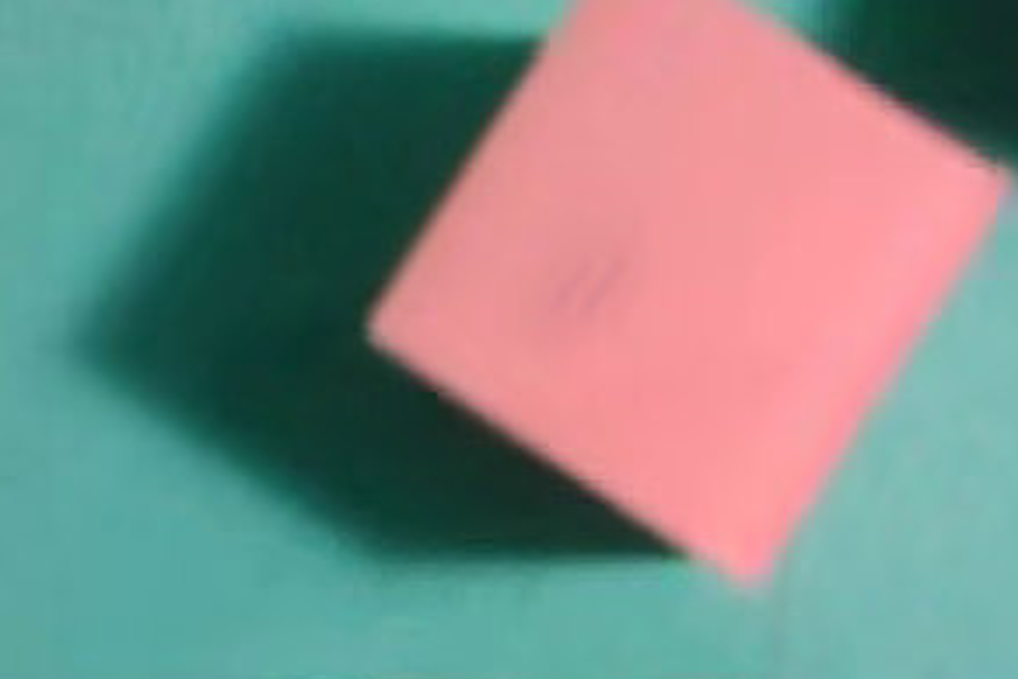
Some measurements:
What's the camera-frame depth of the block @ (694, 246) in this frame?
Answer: approximately 10.8 centimetres
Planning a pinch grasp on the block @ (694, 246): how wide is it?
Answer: approximately 3.0 centimetres
